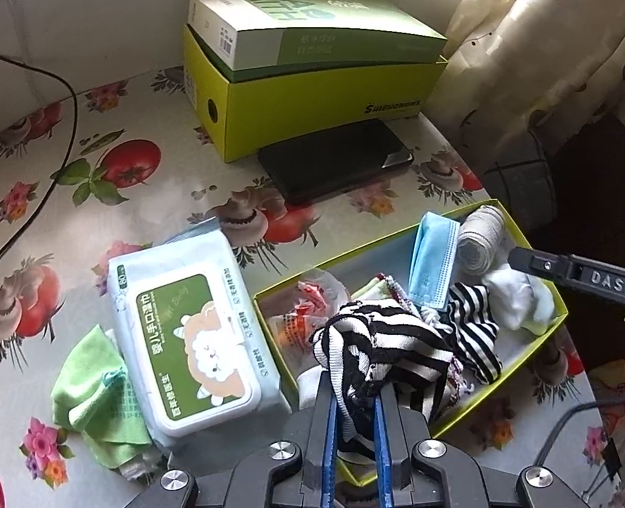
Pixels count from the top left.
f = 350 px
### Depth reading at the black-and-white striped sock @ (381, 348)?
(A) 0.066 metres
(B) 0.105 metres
(B)

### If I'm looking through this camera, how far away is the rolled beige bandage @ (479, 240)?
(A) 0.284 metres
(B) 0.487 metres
(A)

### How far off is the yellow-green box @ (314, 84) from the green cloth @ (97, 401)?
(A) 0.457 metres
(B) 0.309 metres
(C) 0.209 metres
(B)

